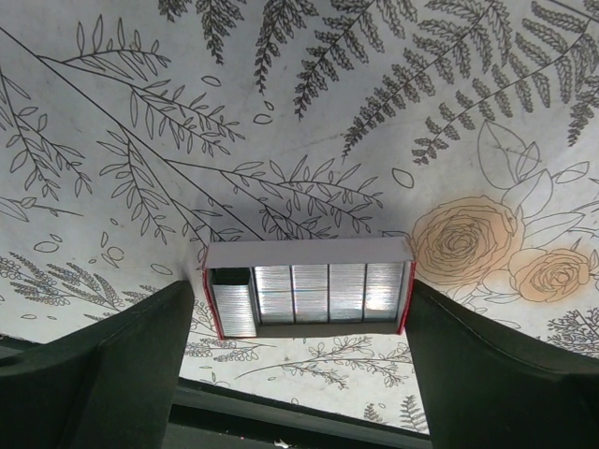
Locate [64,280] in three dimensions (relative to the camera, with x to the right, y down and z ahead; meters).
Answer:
(-0.088, 0.021, 0.149)

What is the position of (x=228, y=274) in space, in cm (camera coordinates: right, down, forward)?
(-2.3, 1.6, 13.2)

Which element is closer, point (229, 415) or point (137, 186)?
point (137, 186)

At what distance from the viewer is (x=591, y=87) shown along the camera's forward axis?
0.355 ft

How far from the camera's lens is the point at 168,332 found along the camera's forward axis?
0.376 feet

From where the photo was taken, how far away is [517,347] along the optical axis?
3.09 inches

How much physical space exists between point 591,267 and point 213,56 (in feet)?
0.486

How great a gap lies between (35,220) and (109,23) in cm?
7.2

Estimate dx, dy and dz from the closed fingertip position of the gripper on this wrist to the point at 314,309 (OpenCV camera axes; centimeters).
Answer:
(0.6, 0.9, -1.0)

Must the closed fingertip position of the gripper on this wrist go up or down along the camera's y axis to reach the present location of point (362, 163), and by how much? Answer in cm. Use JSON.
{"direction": "up", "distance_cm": 3.9}

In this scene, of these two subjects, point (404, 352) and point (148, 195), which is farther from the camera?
point (404, 352)

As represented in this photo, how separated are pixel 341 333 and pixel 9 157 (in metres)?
0.121

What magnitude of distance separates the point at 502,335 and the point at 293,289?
0.066 meters

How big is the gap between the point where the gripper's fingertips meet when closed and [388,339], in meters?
0.051

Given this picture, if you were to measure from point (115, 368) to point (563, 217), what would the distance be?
5.51 inches

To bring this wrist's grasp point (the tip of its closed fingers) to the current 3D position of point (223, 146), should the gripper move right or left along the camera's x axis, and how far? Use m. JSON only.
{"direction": "left", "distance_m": 0.022}

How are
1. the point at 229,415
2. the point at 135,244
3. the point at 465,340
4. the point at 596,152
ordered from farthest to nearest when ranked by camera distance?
the point at 229,415 → the point at 135,244 → the point at 596,152 → the point at 465,340

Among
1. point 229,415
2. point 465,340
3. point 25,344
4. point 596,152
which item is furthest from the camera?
point 229,415

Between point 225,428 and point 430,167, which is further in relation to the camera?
point 225,428

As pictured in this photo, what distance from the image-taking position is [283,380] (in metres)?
0.185

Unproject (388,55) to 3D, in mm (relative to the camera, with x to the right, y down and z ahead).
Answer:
(23, -44, 104)

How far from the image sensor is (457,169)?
4.83 inches

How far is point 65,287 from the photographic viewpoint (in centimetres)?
15.1

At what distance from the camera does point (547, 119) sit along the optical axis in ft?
0.372

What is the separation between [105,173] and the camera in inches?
4.87

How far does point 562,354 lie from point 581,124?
0.242 ft

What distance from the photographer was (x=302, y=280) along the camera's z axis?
5.18 inches
